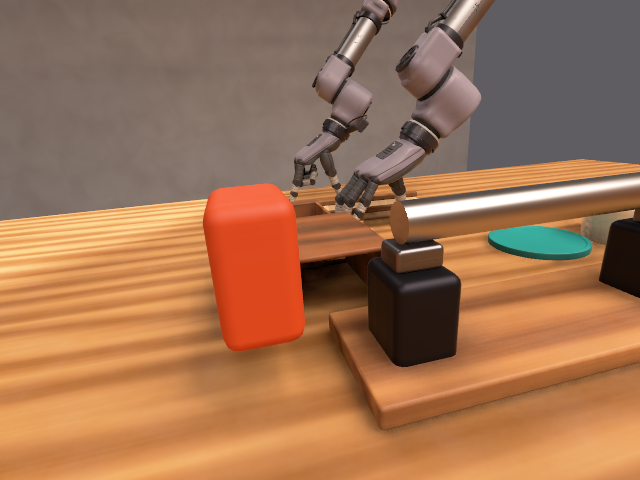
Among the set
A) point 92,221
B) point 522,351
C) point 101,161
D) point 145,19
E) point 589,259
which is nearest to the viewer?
point 522,351

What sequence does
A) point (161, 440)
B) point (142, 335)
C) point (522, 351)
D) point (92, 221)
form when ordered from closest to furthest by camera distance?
point (161, 440) → point (522, 351) → point (142, 335) → point (92, 221)

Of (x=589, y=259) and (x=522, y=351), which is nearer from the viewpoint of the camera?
(x=522, y=351)

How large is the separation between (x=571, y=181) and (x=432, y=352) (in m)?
0.167

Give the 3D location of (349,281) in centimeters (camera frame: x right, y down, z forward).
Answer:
(3.5, 4.9, 41.9)

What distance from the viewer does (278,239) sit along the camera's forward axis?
0.619 feet

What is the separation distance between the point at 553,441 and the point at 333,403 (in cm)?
13.1

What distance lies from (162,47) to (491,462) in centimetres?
521.9

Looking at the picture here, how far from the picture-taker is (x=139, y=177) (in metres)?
4.687

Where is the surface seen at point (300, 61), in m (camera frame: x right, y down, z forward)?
(-0.262, -2.397, 4.741)

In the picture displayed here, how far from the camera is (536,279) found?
14.01 inches

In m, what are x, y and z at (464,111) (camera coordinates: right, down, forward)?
(0.216, -0.192, 0.527)

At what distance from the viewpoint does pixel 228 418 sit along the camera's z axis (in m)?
0.234

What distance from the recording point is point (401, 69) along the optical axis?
1.694ft

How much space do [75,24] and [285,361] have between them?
533.9 centimetres

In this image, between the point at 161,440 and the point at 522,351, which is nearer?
the point at 161,440

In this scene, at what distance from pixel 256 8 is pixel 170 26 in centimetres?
107.5

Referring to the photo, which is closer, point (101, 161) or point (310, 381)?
point (310, 381)

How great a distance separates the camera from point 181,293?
1.367 feet

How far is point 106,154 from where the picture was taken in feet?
14.811

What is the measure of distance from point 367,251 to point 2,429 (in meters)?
0.295

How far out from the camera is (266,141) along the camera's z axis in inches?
194.53

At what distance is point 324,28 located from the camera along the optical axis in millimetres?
4691
